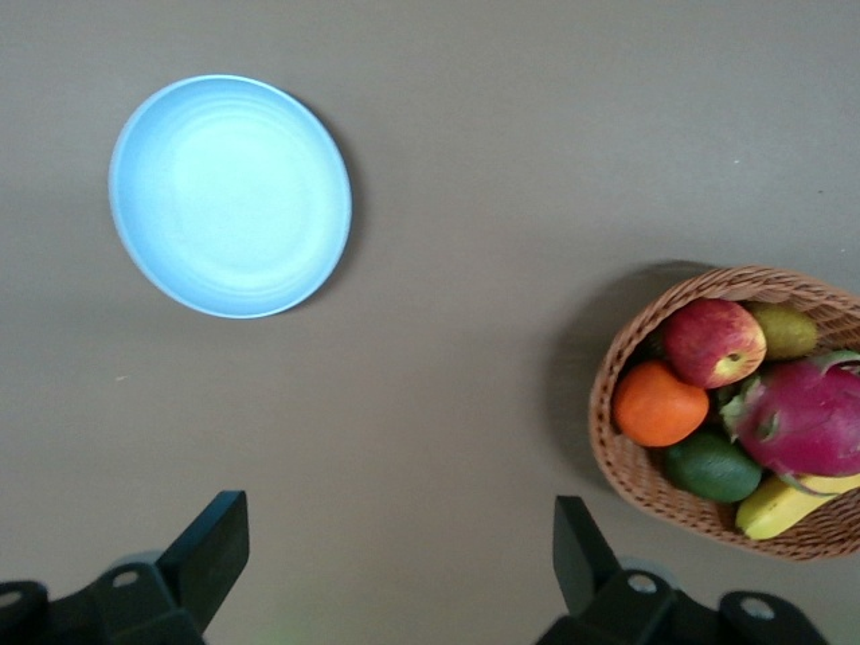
Which way should I slide the picture under the crop box to centre the light blue plate near column 231, row 202, left or right?
Answer: Right
Suppose a robot drags the light blue plate near column 231, row 202 a little to the left. Relative to the image, is that away from the centre or toward the centre?
Answer: Away from the centre
